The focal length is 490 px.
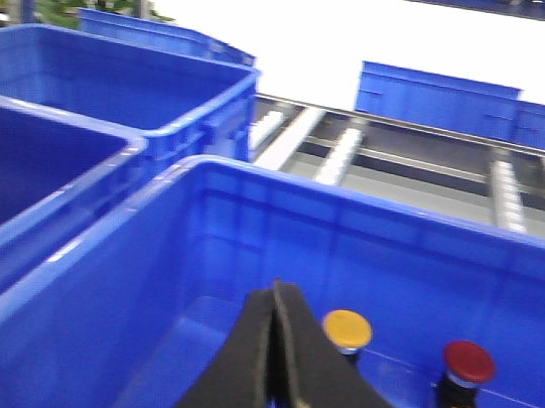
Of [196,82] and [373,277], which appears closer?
[373,277]

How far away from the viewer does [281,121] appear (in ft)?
3.158

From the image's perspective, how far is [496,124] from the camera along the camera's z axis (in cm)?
108.2

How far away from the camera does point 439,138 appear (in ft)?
3.031

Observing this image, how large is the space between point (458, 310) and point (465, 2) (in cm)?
114.2

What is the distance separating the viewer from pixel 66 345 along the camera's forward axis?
0.311 metres

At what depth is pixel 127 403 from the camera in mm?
392

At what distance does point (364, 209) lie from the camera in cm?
40.3

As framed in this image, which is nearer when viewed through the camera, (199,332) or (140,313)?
(140,313)

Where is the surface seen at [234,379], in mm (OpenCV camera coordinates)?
(-6, 27, 77)

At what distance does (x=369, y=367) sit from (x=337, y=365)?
1.302 ft

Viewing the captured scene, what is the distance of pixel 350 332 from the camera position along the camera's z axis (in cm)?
38.6

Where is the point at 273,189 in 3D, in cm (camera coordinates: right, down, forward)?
(0.1, -1.2, 42.5)

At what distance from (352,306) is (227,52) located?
1089mm

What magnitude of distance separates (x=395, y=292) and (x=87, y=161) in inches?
12.36

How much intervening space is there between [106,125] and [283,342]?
42.5cm

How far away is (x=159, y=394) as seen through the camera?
0.404 meters

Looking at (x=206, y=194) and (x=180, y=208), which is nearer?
(x=180, y=208)

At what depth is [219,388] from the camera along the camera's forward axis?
75mm

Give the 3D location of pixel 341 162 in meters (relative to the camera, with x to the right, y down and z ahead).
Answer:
(0.117, -0.070, 0.837)

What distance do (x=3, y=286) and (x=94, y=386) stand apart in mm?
96

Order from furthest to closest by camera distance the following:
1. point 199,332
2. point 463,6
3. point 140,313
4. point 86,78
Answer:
point 463,6, point 86,78, point 199,332, point 140,313

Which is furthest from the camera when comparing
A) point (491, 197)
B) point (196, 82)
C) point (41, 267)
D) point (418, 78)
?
point (418, 78)
